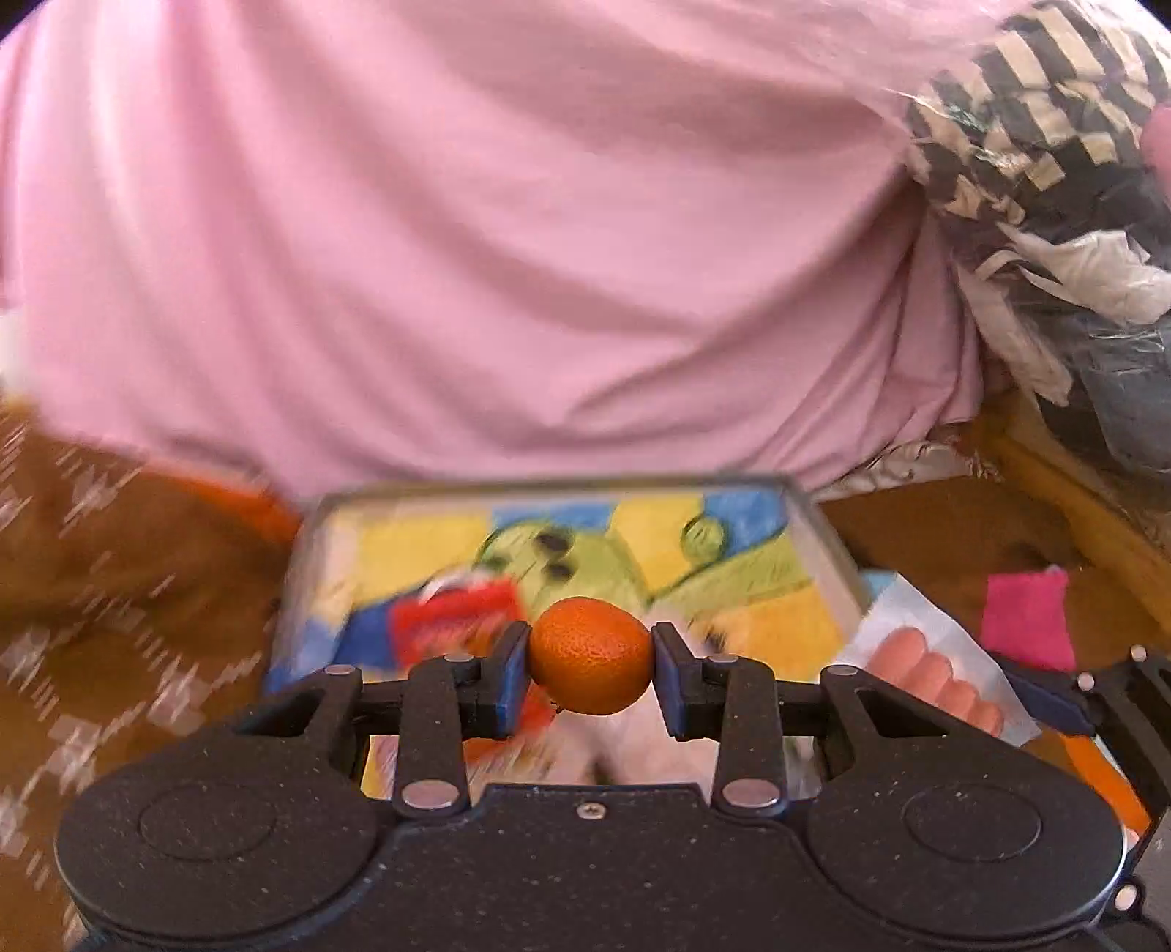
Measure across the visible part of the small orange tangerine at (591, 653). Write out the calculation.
Real span ≈ 3.0 cm
Edges: (591, 598), (591, 715)
Span in the image = 715 - 598 = 117 px
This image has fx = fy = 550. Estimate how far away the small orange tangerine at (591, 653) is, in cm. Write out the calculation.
Distance = focal length * real span / span in the image = 550 * 3.0 / 117 = 14.1 cm
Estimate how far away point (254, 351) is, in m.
0.305
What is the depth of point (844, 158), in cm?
35.4
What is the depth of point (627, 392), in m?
0.386
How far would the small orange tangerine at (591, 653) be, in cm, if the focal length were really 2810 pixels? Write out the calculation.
Distance = focal length * real span / span in the image = 2810 * 3.0 / 117 = 72.1 cm
